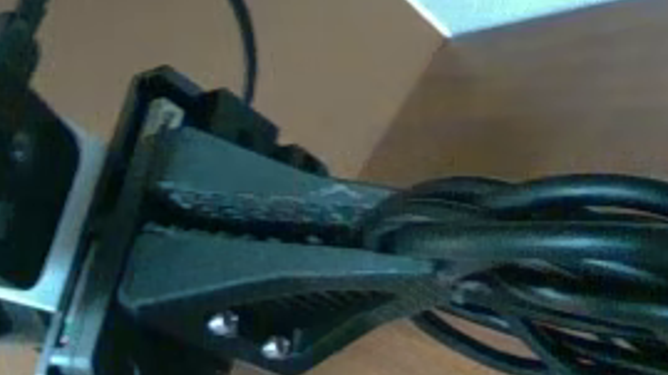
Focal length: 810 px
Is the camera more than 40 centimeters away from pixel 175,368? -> no
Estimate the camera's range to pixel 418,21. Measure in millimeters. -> Estimated at 1161 millimeters.
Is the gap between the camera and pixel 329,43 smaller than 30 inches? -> no
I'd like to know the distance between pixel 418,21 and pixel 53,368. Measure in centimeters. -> It's about 101.3 centimeters.
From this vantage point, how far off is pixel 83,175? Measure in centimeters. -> It's 21.1 centimeters away.
